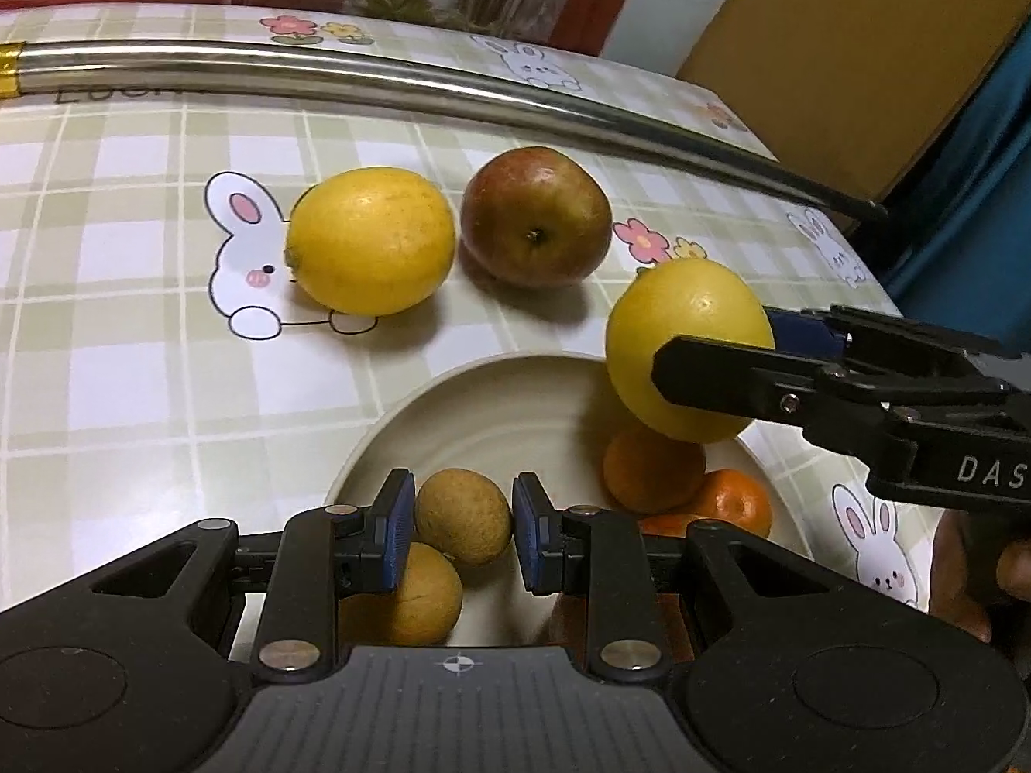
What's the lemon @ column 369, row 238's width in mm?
approximately 60 millimeters
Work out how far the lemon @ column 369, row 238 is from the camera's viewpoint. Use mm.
approximately 188 millimeters
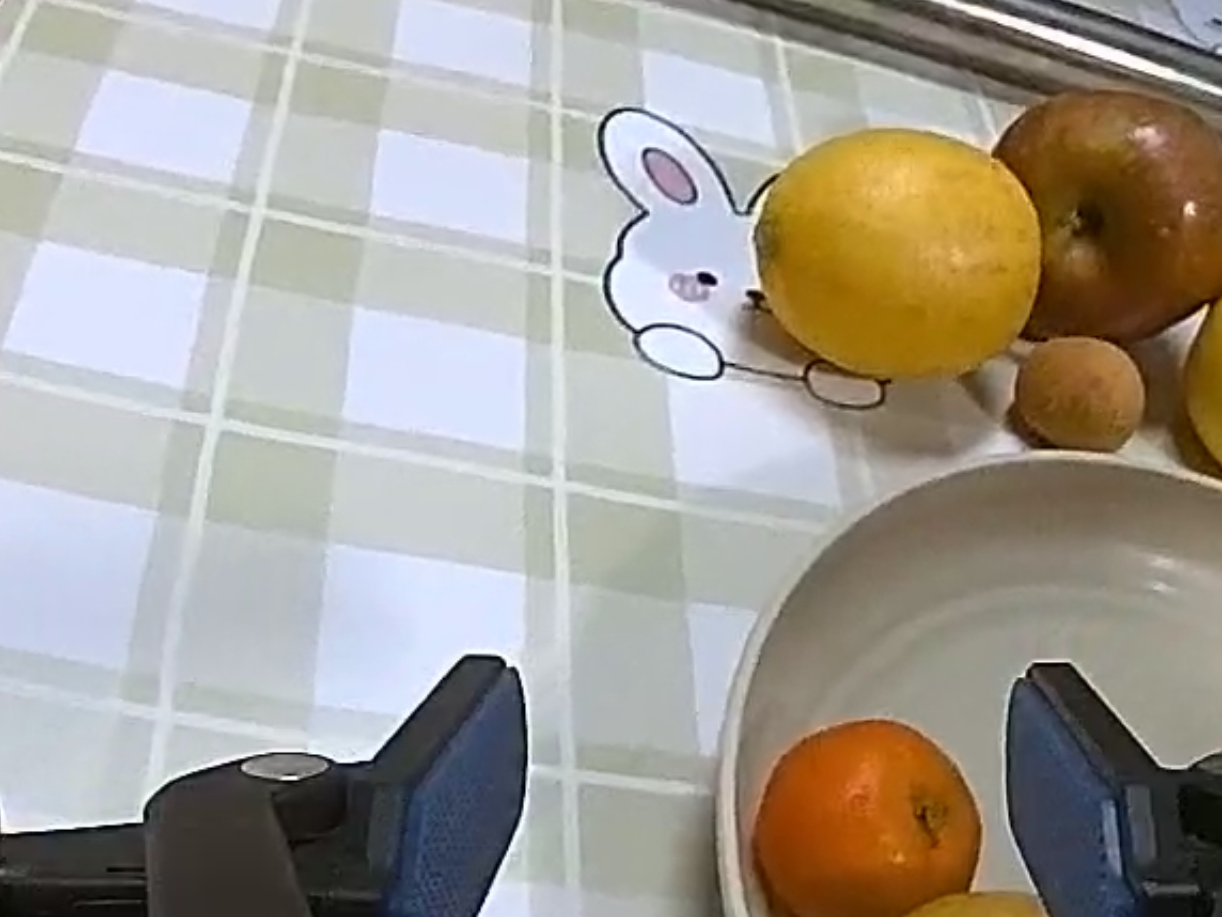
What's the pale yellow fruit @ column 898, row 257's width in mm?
approximately 60 millimeters
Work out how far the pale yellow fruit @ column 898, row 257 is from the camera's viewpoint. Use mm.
approximately 328 millimeters
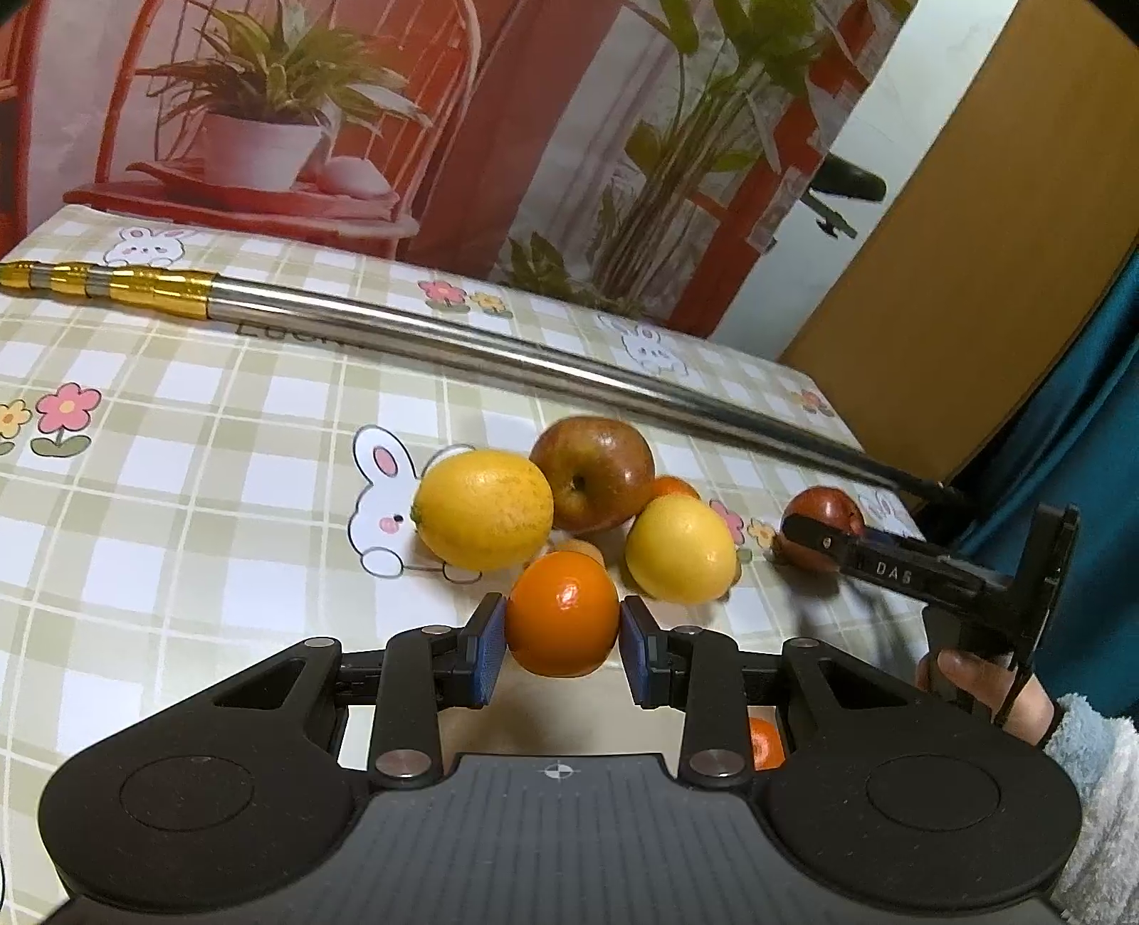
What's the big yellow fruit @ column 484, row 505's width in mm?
approximately 61 millimeters
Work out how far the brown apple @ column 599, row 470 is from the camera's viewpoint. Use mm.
approximately 256 millimeters
